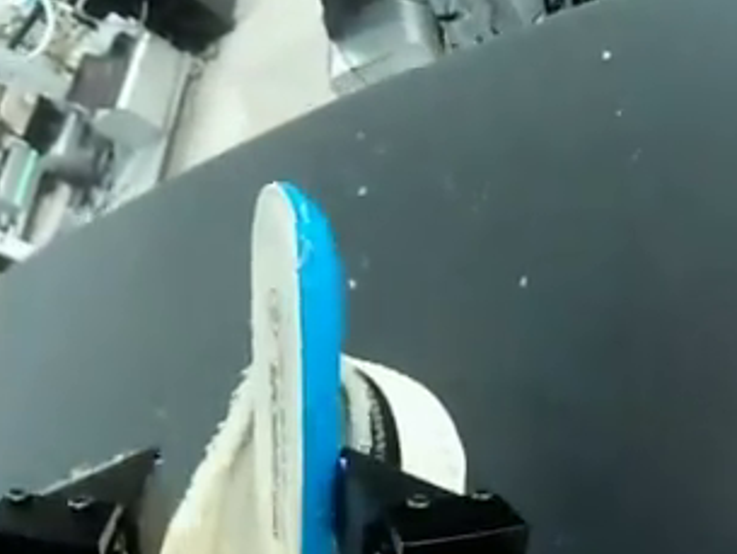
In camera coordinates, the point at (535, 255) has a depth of 17.6 centimeters.
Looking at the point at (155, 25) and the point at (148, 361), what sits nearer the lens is the point at (148, 361).
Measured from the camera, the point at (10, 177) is 248.3 centimeters away.
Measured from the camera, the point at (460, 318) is 18.4 centimeters away.
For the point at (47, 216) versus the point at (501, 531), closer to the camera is the point at (501, 531).
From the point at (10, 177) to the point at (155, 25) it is 148.4 centimeters.
